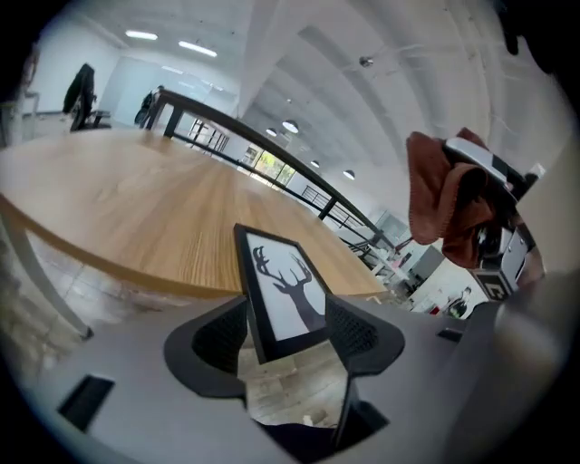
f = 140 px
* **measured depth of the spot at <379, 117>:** 2.83 meters
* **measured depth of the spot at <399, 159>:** 3.71 meters
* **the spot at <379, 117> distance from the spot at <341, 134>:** 1.91 meters
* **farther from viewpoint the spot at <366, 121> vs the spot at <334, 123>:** the spot at <334, 123>
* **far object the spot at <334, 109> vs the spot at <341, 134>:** the spot at <341, 134>
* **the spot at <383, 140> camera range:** 3.52 meters
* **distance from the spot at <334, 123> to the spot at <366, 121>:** 1.32 meters
